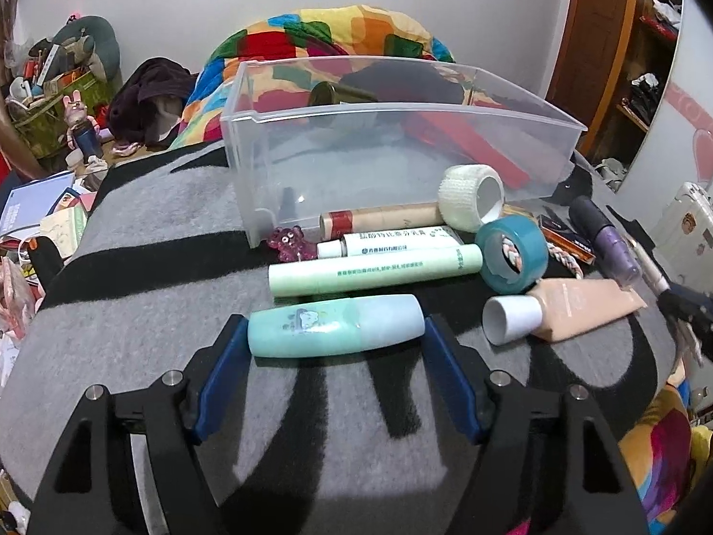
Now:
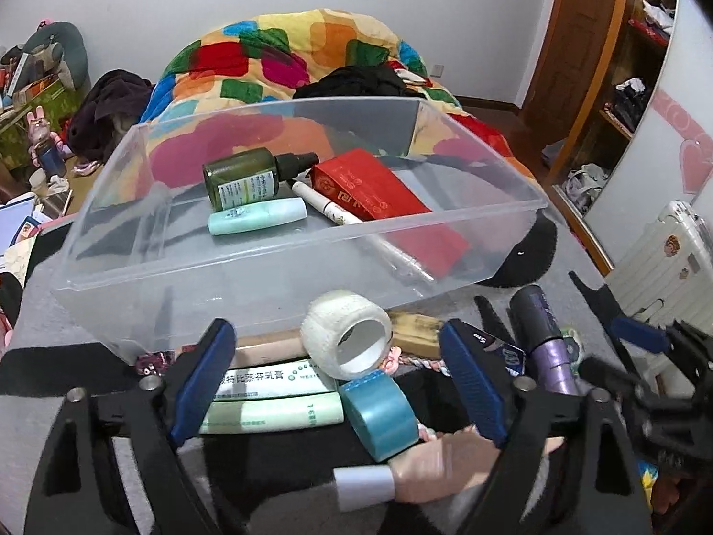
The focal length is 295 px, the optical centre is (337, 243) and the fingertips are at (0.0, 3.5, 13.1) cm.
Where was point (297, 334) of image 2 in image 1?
[428, 206]
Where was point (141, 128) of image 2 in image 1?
[250, 62]
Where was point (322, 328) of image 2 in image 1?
[463, 180]
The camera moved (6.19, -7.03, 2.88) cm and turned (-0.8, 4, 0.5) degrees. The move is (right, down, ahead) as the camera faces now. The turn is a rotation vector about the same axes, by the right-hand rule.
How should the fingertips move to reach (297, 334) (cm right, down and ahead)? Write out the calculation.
Match in image 1: (428, 206)
Lens distortion: small
With the camera's turn undone = (428, 206) rotated by (0.8, -4, -0.5) degrees = (406, 202)
Disparity in y = 202 - 334 = -132 px
Pixels from centre = 202 - 243 = -41 px
Depth = (focal length × move down - pixels from centre × move ahead) / disparity = (295 × (-7.03) - (-41) × 2.88) / (-132) = (-2073.85 - (-118.08)) / (-132) = -1955.77 / (-132) = 14.8 cm
Right of the camera ≈ -2.1 cm
Down from the camera ≈ 4.7 cm
Offset = (right, down, depth) - fingertips = (-2.1, 4.7, 14.8) - (0.0, 3.5, 13.1) = (-2.1, 1.2, 1.7) cm
Between the fingers? maybe
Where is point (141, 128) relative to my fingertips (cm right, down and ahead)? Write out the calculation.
Match in image 1: (250, 62)
Lens distortion: too large to triangulate
Estimated depth ≈ 18.0 cm
Right of the camera ≈ -15.4 cm
Down from the camera ≈ -9.1 cm
Offset = (right, down, depth) - fingertips = (-15.4, -9.1, 18.0) - (0.0, 3.5, 13.1) = (-15.4, -12.6, 4.9) cm
Between the fingers? no
